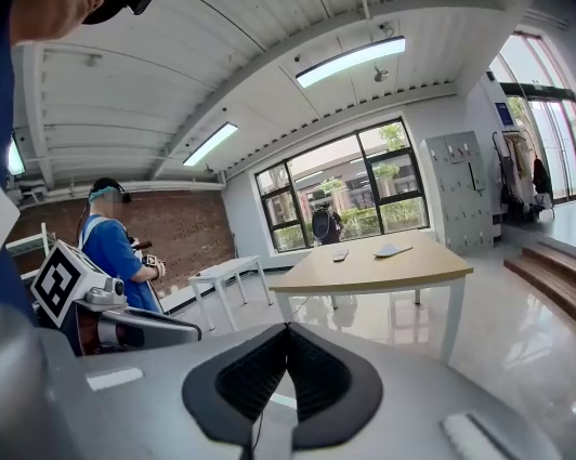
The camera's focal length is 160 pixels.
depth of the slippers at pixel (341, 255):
109 cm
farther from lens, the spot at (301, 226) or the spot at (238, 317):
The spot at (301, 226)
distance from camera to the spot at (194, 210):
348 cm
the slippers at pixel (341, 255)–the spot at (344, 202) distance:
238 cm
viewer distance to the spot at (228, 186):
413 cm
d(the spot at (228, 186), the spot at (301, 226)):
220 cm
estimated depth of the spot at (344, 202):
321 cm
